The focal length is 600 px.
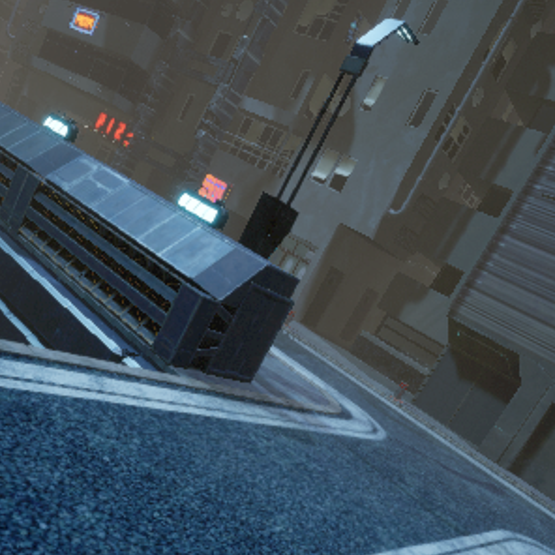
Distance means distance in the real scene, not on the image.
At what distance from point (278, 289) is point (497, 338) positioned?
30.6ft

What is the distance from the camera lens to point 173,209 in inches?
424

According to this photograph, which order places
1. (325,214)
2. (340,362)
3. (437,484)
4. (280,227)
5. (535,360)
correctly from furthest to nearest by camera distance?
(325,214) > (340,362) > (535,360) > (280,227) > (437,484)

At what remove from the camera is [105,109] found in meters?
34.2

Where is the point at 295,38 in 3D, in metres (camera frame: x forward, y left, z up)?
(29.26, -0.77, 10.18)

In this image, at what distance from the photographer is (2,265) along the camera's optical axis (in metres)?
11.7

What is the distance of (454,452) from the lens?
1438cm

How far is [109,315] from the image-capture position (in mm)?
10034

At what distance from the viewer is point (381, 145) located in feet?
75.3

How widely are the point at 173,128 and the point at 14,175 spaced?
18.0 metres

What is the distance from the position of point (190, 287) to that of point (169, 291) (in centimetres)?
50

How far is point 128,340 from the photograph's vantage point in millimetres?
9596

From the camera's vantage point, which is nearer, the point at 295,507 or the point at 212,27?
the point at 295,507

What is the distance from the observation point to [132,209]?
36.1 feet

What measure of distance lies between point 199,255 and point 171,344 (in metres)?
1.50

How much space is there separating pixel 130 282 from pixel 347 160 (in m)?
15.0

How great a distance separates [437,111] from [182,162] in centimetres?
1022

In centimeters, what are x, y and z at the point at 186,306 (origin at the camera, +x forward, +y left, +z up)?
(902, 136, -49)

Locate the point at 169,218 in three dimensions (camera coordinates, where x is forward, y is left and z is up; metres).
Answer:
(10.58, 1.83, 0.91)

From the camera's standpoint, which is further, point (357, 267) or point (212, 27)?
point (212, 27)

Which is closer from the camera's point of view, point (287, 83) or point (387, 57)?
point (387, 57)

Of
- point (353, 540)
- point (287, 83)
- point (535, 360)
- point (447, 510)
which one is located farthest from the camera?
point (287, 83)

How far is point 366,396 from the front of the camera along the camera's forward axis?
51.2 ft
